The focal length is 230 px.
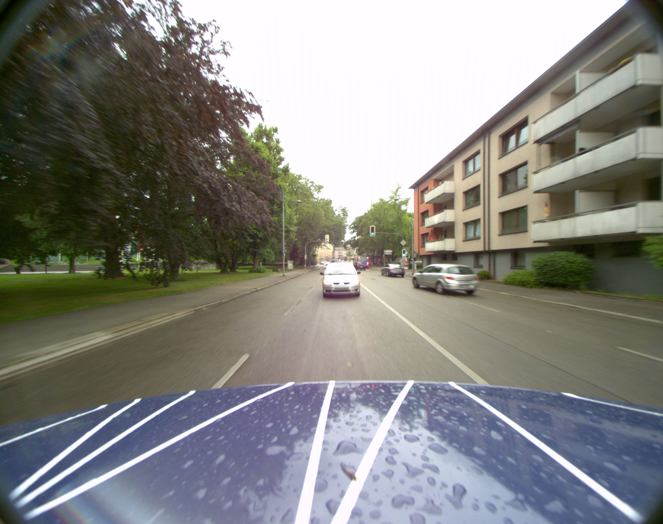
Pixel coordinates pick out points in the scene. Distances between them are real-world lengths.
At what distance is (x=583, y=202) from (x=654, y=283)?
4.09 meters

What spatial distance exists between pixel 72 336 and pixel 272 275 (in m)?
22.9

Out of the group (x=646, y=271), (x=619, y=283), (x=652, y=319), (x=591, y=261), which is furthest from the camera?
(x=591, y=261)

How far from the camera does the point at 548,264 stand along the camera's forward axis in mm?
11838

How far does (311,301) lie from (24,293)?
46.9ft

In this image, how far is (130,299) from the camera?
9.84 m

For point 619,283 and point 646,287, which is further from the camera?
point 619,283

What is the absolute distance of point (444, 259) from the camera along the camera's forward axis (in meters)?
25.4

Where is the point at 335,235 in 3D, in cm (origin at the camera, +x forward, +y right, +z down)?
(4781, 57, -595)

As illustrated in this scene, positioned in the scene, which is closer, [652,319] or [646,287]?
[652,319]

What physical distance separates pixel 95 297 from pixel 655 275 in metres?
23.1

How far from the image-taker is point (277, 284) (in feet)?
63.0

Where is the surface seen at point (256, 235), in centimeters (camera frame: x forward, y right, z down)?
(2992, -976, -380)

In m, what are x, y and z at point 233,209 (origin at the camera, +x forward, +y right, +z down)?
(9.47, -4.04, -2.23)

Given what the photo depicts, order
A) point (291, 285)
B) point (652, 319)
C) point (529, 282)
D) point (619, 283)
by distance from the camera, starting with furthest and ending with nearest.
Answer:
point (291, 285) > point (529, 282) > point (619, 283) > point (652, 319)

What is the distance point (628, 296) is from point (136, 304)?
19319 millimetres

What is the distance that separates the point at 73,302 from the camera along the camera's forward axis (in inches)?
348

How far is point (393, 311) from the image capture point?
7.70 m

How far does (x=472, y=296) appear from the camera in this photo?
11.1m

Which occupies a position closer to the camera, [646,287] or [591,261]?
[646,287]

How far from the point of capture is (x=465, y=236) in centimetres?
2097

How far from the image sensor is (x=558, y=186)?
1171 cm

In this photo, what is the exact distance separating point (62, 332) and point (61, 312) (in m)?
3.06
